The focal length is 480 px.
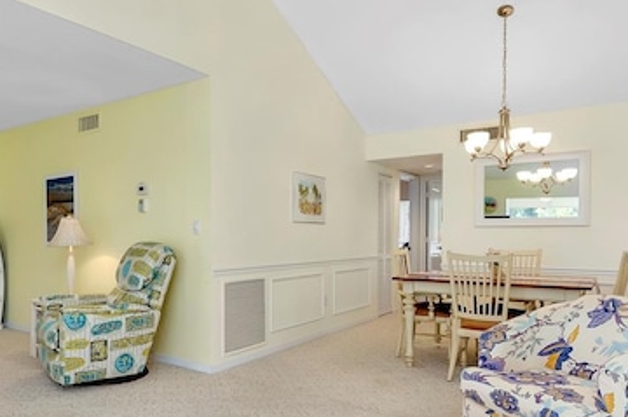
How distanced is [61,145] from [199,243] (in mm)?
2298

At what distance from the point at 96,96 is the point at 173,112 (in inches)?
35.2

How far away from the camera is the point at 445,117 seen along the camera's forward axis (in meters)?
6.00

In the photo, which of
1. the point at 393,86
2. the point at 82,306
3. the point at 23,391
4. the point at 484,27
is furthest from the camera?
the point at 393,86

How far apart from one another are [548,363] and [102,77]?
12.4 feet

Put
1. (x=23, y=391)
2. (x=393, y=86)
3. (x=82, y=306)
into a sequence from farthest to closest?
(x=393, y=86)
(x=82, y=306)
(x=23, y=391)

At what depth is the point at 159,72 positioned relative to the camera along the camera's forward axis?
388 cm

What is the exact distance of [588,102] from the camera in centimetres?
547

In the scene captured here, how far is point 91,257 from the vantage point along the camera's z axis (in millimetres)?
4692

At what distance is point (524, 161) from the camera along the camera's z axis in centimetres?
571

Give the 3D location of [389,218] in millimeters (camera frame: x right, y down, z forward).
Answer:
(1043, 177, 7236)

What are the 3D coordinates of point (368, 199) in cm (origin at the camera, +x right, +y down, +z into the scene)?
(68, -9, 663)

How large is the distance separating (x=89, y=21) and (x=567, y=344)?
3.37 m

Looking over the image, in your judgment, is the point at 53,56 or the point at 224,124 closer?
the point at 53,56

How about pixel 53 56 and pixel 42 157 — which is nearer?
pixel 53 56

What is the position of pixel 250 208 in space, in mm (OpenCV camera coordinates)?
(-605, 8, 4408)

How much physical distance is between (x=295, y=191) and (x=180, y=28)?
197 cm

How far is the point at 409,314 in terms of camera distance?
442 cm

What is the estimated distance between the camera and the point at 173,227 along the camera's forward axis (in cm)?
413

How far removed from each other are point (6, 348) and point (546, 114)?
6.15 m

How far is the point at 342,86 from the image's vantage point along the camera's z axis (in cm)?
585

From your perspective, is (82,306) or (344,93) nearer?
(82,306)

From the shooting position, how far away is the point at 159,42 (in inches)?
140
